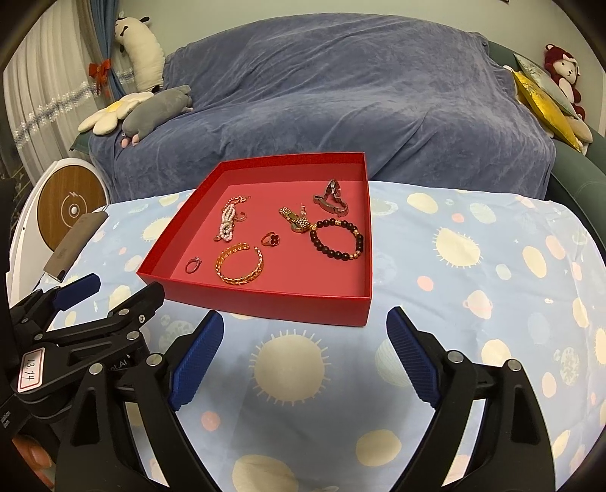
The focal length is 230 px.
Along the camera's viewing axis, the point at <332, 427> is 14 cm out.
In the real scene, the point at <192, 136> and the point at <472, 261> are separated by 94 cm, point to point.
Of the point at <495, 195> and the point at <192, 136>, the more distant from the viewpoint is the point at <192, 136>.
The point at <118, 210> has a depth from the camera of 42 cm.
